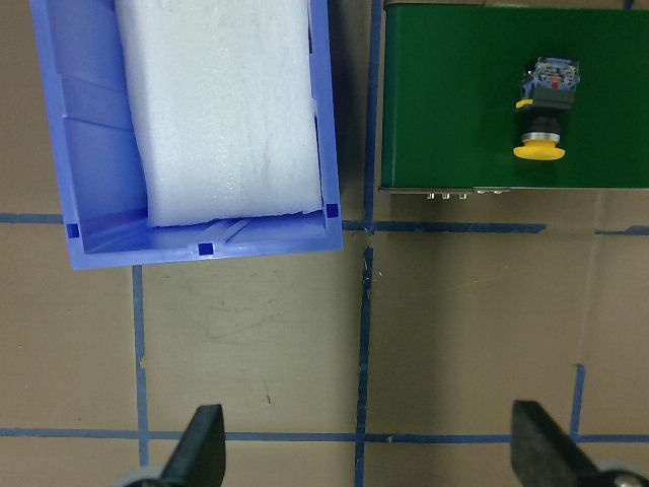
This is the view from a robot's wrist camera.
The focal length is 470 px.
**How far does the surface at x=634, y=219 sit from the bin @ x=97, y=152 in meters? Leave out the unit.**
0.521

**Distance of the bin @ x=97, y=152 from the lens in meters? Leave out the unit.**
0.380

**Looking at this photo, what's the depth of the yellow button @ x=545, y=106 in meters? Leave out the unit.**
0.384

**Between the surface at x=499, y=154 and the yellow button @ x=545, y=106, what's the distance in meters? Leave out the unit.**
0.051

